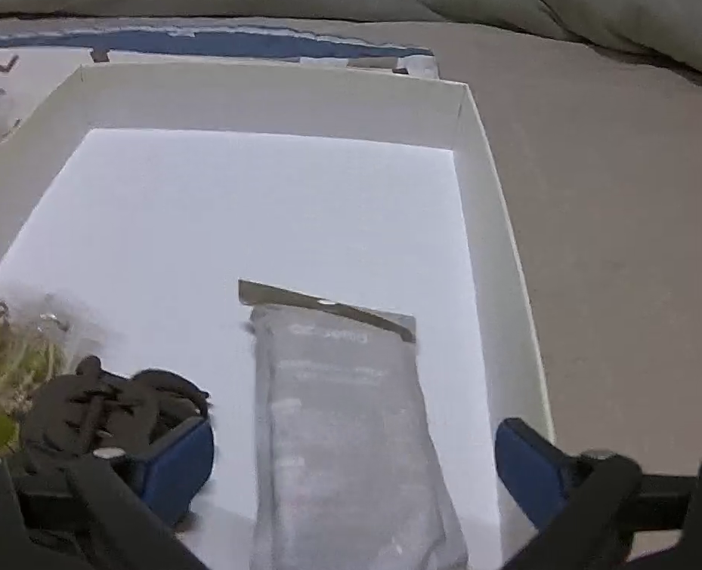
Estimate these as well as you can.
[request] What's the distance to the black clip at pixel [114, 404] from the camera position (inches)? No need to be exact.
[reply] 7
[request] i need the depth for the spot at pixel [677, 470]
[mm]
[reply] 234
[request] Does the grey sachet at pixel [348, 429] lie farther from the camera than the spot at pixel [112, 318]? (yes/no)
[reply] No.
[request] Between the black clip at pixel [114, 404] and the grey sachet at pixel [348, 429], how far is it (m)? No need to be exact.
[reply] 0.08
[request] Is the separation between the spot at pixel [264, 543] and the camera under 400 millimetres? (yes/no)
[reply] Yes.
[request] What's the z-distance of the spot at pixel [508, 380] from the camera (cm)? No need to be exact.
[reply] 22
